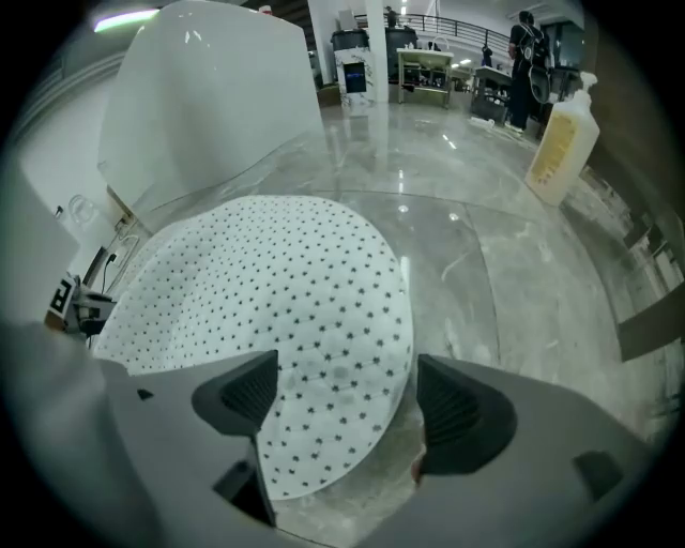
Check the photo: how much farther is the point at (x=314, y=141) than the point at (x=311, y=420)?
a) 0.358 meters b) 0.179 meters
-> a) 0.358 meters
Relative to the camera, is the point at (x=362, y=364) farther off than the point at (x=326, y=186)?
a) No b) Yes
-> a) No
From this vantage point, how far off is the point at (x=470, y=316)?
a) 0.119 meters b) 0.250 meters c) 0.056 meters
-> a) 0.119 meters
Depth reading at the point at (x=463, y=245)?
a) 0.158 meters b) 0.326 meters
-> a) 0.158 meters
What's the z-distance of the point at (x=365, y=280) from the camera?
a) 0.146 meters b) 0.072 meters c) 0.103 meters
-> a) 0.146 meters
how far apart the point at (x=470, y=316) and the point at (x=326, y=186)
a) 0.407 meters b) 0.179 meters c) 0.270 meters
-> c) 0.270 meters
